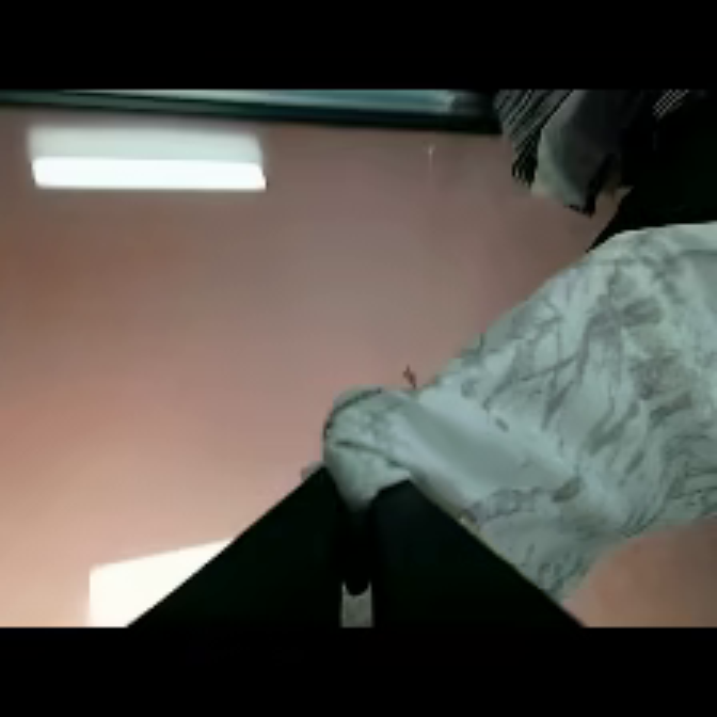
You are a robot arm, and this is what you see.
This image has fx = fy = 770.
Depth of the spot at <286, 145> from the viewer? No need to be exact. Spell it out.
one hundred seven centimetres
Estimate how far from the lens the spot at <568, 145> is. No need to be exact. Spell it out.
one hundred sixteen centimetres
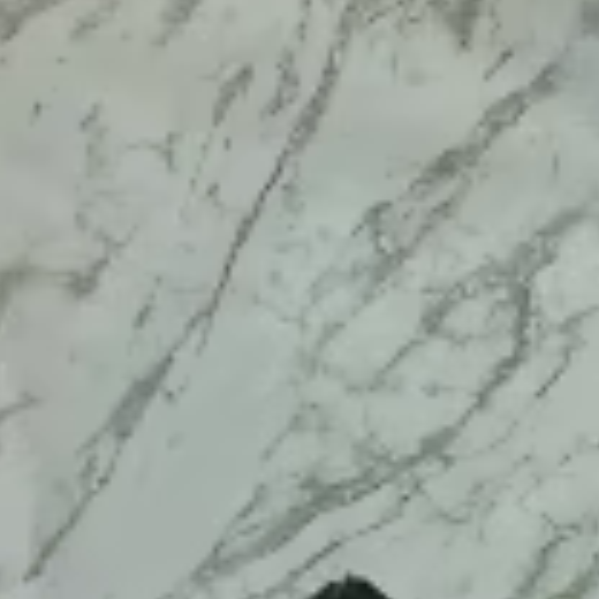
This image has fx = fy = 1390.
Depth of the spot at <515, 527> from the viewer? No need to be exact. Spell it out.
thirty-eight centimetres
Estimate how far from the lens the spot at <573, 60> is. No need to be exact. Spell it out.
thirty-nine centimetres
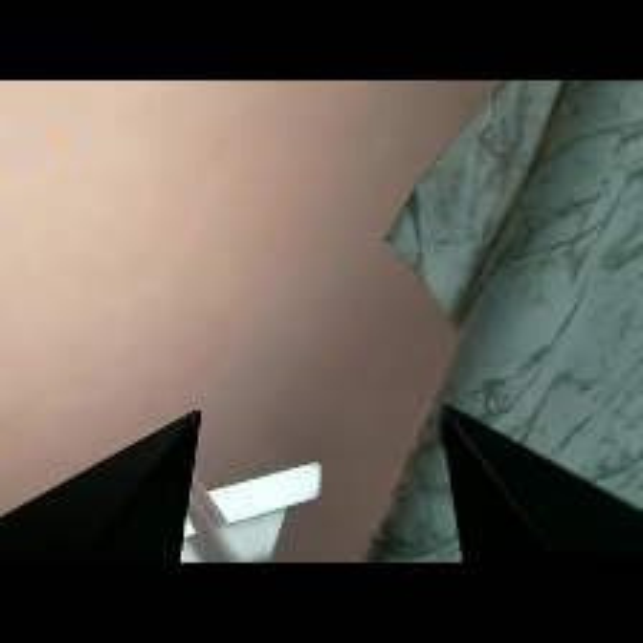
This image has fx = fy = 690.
Depth of the spot at <371, 365> from the viewer? No need to be exact. Spell it out.
twenty-eight centimetres
Estimate how far from the lens the spot at <325, 529> is. No need to be exact. Spell it out.
twenty-nine centimetres
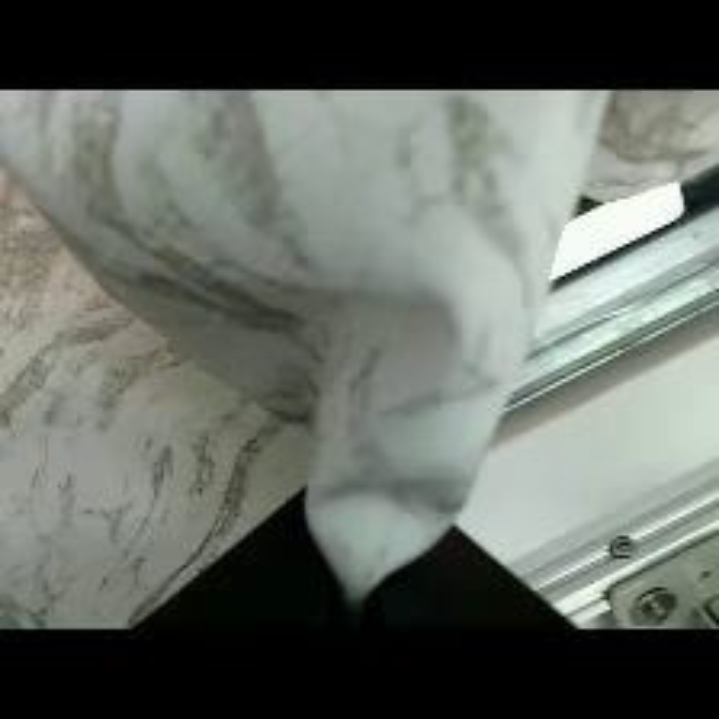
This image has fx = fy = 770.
Depth of the spot at <714, 200> from the viewer? No need to be exact. Spell it out.
twenty-four centimetres
Estimate how far from the lens the spot at <710, 332> is. No need to be exact. Spell it out.
twenty-six centimetres
